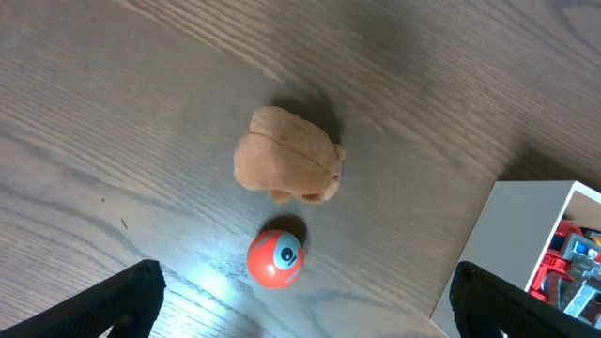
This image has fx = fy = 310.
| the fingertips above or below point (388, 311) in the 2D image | Above. |
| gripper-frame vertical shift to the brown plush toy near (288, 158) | 35 mm down. |
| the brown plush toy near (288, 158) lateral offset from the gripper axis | 11 mm left. |
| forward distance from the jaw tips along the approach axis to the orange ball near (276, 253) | 156 mm. |
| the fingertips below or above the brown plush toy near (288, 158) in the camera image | Below. |
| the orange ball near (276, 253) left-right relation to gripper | Left. |
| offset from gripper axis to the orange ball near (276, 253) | 24 mm left, then 128 mm down. |
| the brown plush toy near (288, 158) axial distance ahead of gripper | 169 mm. |
